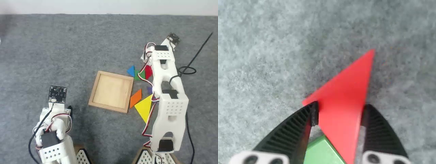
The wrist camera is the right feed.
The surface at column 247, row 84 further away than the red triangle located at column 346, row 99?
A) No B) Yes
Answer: B)
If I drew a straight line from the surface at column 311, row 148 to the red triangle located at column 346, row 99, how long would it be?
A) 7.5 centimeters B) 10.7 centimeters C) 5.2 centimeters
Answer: C)
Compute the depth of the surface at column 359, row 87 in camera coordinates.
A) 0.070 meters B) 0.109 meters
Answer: B)
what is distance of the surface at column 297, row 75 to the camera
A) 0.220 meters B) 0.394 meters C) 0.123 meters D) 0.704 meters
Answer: C)
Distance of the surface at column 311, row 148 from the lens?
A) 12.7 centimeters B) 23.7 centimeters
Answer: A)
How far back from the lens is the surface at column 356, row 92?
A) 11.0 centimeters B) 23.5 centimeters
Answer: A)
